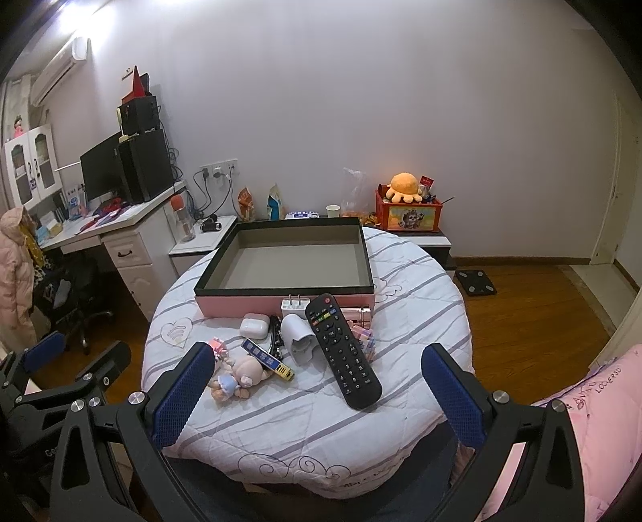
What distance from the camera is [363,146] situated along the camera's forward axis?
117.1cm

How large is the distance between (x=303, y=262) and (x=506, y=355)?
1216mm

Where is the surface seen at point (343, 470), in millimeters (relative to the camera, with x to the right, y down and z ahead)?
(29, 205, 201)

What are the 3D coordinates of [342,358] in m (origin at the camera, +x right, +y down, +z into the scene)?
(0.030, 0.097, 0.278)

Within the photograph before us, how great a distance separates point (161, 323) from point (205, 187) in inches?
47.03

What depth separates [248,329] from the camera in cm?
34.7

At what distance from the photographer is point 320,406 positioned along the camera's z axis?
259mm

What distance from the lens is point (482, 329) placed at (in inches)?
44.25

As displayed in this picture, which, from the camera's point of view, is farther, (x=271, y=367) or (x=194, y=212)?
(x=194, y=212)

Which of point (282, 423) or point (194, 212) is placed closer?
point (282, 423)

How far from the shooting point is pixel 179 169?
1.261 meters

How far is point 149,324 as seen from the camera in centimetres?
135.2

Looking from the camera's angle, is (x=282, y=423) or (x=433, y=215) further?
(x=433, y=215)

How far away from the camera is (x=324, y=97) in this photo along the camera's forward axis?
1024 millimetres

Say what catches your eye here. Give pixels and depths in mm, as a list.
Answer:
- remote (343,353): 279 mm

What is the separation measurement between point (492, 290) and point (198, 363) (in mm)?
1731

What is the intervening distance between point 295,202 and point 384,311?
113.9cm

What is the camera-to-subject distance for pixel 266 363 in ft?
0.943
